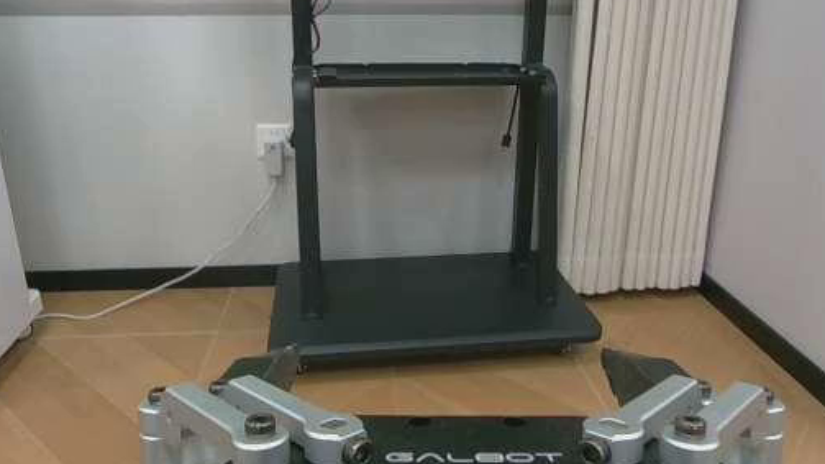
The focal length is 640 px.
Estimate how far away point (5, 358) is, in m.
1.366
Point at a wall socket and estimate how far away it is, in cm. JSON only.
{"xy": [269, 133], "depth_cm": 157.2}
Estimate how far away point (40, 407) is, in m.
1.213
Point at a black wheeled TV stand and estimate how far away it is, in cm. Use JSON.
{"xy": [505, 302], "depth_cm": 145.9}
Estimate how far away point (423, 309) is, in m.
1.424
